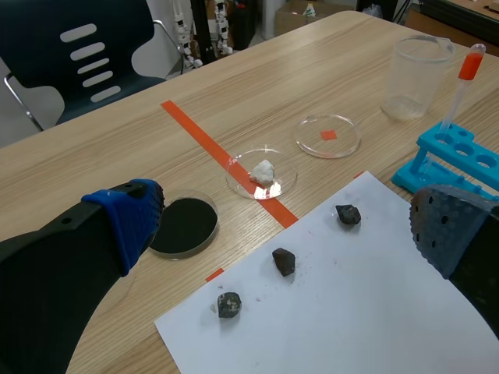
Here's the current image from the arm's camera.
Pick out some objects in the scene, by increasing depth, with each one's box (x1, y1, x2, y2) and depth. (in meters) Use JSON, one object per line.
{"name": "test tube", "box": [420, 44, 486, 180], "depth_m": 0.253}
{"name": "dark rock", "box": [218, 292, 242, 318], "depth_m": 0.265}
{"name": "white paper sheet", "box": [155, 173, 499, 374], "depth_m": 0.291}
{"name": "dark rock", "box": [272, 248, 296, 277], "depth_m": 0.296}
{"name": "clear petri dish", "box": [92, 261, 140, 319], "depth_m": 0.302}
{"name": "blue test tube rack", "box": [391, 123, 499, 201], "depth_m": 0.314}
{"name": "dark rock", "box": [336, 204, 361, 224], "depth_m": 0.327}
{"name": "petri dish with black powder", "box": [150, 190, 218, 259], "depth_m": 0.345}
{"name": "white rock", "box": [250, 160, 274, 186], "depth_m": 0.379}
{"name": "clear plastic beaker", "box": [381, 35, 455, 120], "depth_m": 0.387}
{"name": "clear petri dish", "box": [226, 146, 297, 199], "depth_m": 0.390}
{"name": "clear petri dish", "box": [294, 115, 361, 159], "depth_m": 0.435}
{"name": "cardboard box", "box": [274, 0, 354, 36], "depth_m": 2.091}

